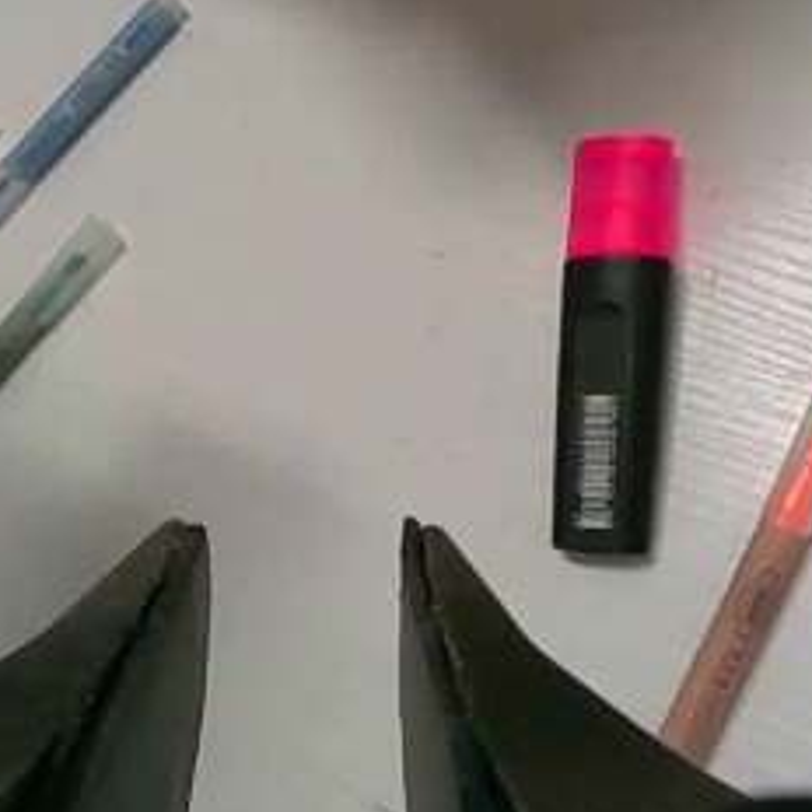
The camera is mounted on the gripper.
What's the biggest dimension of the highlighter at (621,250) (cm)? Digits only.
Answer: 10.4
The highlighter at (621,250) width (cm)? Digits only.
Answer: 2.6
